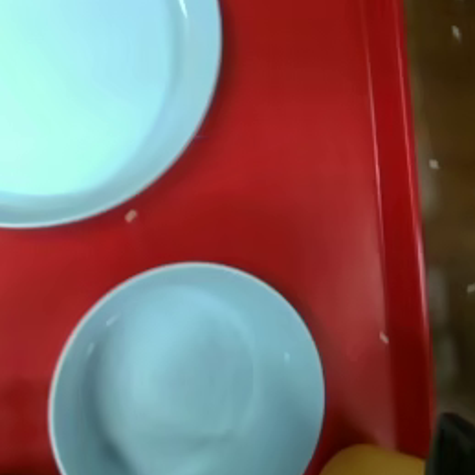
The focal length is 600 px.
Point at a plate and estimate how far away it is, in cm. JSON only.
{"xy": [4, 35], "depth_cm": 27.6}
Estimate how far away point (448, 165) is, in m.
0.34
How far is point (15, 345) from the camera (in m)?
0.28
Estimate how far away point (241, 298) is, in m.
0.28
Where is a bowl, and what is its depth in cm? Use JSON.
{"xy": [187, 380], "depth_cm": 29.4}
